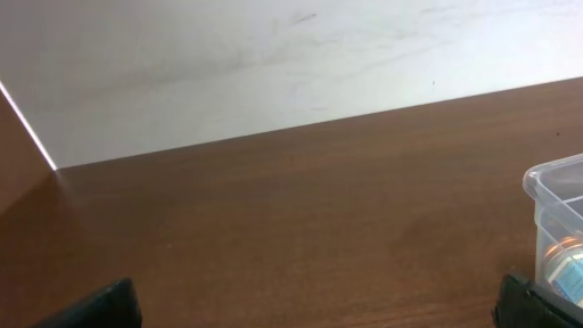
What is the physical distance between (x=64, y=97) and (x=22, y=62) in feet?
0.251

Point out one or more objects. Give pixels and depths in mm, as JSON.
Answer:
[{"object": "white wall", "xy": [296, 38], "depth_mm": 565}]

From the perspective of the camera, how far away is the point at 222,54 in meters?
0.588

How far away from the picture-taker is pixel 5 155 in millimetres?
635

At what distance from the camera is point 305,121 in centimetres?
63.2

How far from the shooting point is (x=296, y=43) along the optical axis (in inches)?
22.42

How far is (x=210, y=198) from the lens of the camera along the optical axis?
0.498 m

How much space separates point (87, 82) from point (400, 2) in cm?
51.5

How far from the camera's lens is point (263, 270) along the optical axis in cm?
35.7

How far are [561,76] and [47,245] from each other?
78.3 cm

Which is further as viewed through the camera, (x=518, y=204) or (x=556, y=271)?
(x=518, y=204)

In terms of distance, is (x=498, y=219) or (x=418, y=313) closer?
(x=418, y=313)

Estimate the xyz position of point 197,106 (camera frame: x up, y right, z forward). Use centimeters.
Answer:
(9.7, -15.7, 63.7)

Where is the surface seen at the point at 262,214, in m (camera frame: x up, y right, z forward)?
(-0.059, -0.033, 0.437)

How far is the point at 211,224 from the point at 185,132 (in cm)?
27.0

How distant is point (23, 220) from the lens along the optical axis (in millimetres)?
575

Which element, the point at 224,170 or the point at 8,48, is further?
the point at 8,48

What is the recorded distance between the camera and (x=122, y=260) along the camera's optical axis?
1.403 feet
